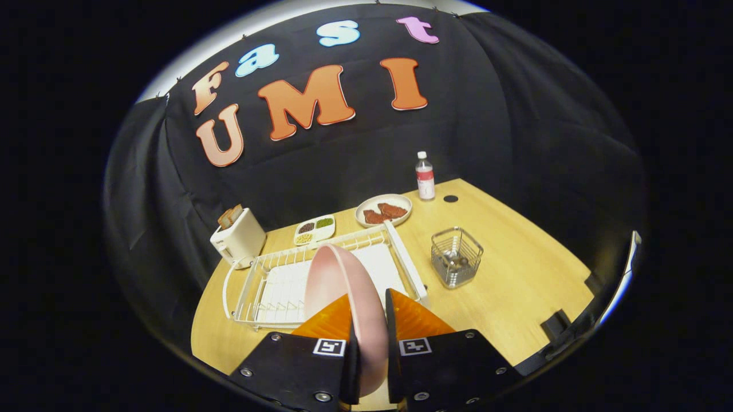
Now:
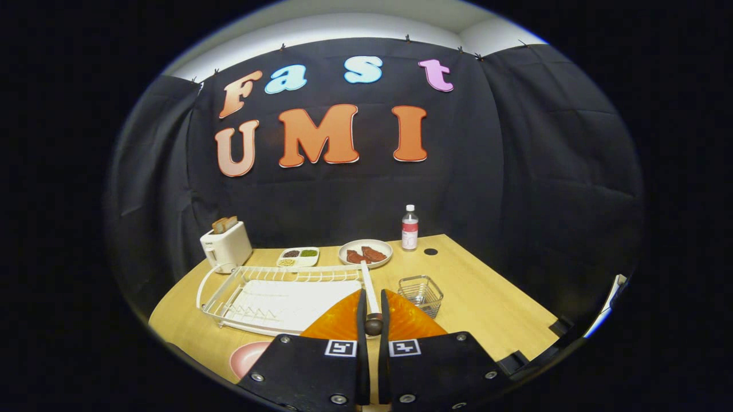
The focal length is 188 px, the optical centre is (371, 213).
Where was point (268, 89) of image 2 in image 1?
[239, 73]
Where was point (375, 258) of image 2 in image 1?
[396, 214]
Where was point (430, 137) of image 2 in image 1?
[427, 85]
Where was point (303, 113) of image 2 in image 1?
[284, 84]
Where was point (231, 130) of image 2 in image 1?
[211, 122]
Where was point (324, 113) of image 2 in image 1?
[307, 78]
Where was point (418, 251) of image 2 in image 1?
[438, 200]
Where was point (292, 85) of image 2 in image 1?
[264, 63]
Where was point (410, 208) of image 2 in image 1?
[422, 155]
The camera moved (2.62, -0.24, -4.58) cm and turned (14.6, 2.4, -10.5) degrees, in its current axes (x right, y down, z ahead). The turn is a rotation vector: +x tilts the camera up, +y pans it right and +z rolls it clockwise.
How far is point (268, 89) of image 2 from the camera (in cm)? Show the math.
In image 1: (239, 73)
Lens distortion: too large to triangulate
Depth ≈ 59.7 cm
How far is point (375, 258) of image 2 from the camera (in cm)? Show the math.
In image 1: (396, 214)
Lens distortion: too large to triangulate
Depth ≈ 61.5 cm
